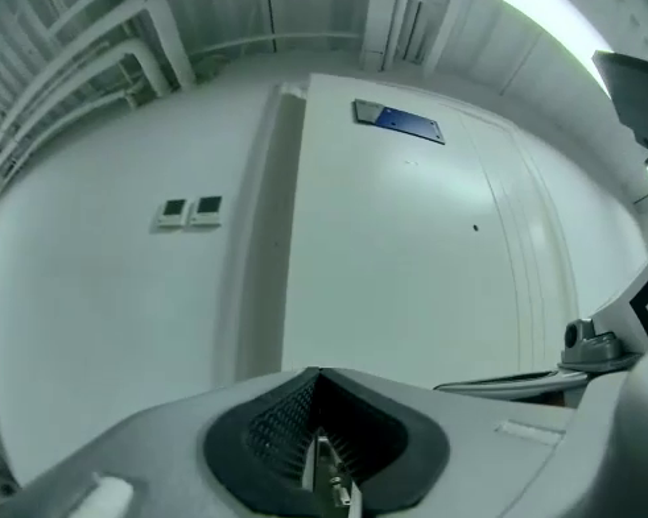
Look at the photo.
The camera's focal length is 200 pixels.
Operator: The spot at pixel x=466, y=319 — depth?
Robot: Maybe 36.3 centimetres.
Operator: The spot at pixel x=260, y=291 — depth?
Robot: Maybe 39.6 centimetres.
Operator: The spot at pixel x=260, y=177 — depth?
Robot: Maybe 49.0 centimetres.
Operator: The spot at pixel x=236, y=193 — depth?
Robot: Maybe 47.3 centimetres.
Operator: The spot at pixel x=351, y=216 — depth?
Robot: Maybe 38.7 centimetres.
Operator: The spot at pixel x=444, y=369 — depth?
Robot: Maybe 32.3 centimetres.
